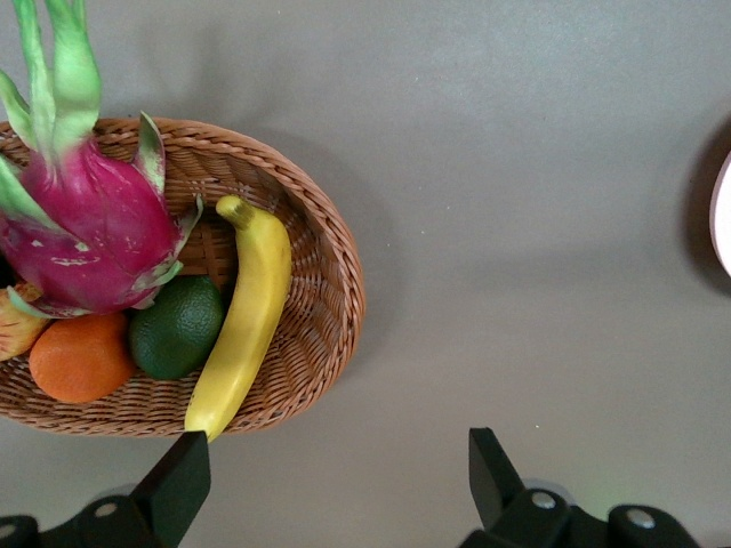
In a left-right flipped copy of this picture, which side would the orange located at (80,360) be on relative to the banana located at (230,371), right or left?
Right.
If you cropped inward from the right edge of this photo, which would be cut off first, the orange located at (80,360) or the banana?
The banana.
Cutting the print down the middle and keeping only the right piece, would you still have most of the basket located at (217,162)?
No.
